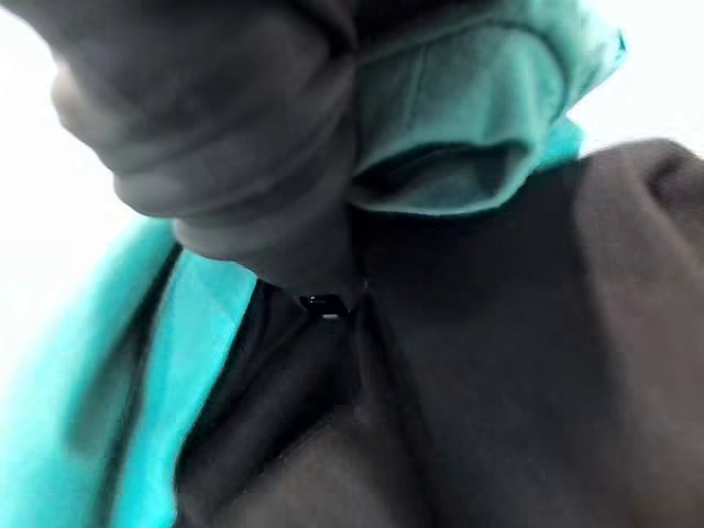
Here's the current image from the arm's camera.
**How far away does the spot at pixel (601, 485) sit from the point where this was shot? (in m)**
0.085 m

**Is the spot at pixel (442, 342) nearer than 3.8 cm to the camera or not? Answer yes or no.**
No

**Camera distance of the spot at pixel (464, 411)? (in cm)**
7.9 cm

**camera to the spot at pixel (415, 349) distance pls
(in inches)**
3.3 in

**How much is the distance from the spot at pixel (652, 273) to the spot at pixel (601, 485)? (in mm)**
55 mm

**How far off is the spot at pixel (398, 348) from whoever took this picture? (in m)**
0.083 m

